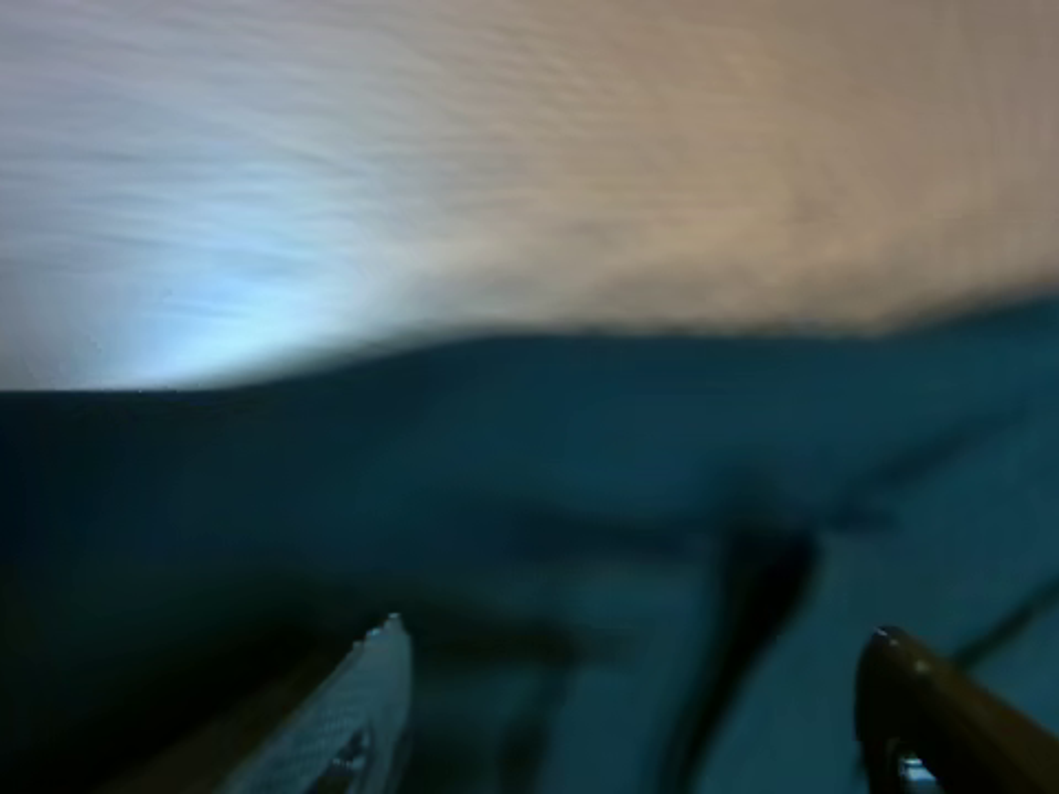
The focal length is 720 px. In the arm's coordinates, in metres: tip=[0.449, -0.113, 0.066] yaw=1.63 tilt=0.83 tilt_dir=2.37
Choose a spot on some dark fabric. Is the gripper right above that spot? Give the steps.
Dark fabric: at (499, 486)
Where the gripper would land: (416, 574)
Gap right in the image ≈ 0.020 m
Gap up in the image ≈ 0.018 m
Image right, in the arm's axes = (cos(yaw), sin(yaw)) = (cos(1.63), sin(1.63)) = (-0.059, 0.998)
Image up, in the arm's axes = (-sin(yaw), cos(yaw)) = (-0.998, -0.059)
Move = gap right × image right + gap up × image up = 0.020 × (-0.059, 0.998) + 0.018 × (-0.998, -0.059) = (-0.019, 0.019) m
Goal = tip + move = (0.449, -0.113) + (-0.019, 0.019) = (0.430, -0.094) m
Length of the move = √((-0.019)² + 0.019²) = 0.027 m
Lined up (within 0.02 m)? 0.027 ≥ 0.02, so no
